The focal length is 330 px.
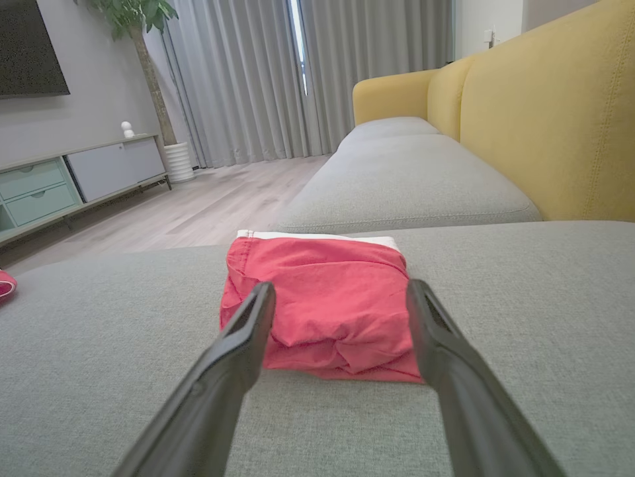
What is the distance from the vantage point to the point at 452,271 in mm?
329

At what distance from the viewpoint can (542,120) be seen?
2.142ft

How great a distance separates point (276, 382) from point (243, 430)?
1.51 inches

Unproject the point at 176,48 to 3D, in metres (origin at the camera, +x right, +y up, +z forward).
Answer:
(-1.513, 2.043, 3.718)

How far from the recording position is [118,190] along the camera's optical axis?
8.263 feet

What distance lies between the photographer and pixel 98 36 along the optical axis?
2.908m

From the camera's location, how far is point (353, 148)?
1.354 meters

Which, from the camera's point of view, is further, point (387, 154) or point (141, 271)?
point (387, 154)

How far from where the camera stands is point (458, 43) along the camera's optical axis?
2.946 m

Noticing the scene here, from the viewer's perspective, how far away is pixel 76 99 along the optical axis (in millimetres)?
2654

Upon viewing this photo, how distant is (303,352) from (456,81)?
5.605 ft

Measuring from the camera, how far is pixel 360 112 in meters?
2.792

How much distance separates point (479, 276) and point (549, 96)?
533 millimetres

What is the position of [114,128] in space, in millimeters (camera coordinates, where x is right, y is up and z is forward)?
(-1768, 953, 2989)

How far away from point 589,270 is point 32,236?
293.0cm

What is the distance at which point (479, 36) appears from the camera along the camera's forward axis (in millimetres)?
2218

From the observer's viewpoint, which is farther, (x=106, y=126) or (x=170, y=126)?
(x=170, y=126)

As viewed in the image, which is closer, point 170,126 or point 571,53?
point 571,53

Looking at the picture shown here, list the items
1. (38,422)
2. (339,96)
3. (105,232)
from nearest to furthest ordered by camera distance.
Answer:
(38,422), (105,232), (339,96)

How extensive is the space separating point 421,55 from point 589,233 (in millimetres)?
3492

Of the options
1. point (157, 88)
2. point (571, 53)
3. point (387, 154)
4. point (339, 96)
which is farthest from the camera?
point (339, 96)

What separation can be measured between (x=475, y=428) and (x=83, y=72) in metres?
3.553

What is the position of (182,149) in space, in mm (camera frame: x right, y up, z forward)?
(-1326, 874, 3364)
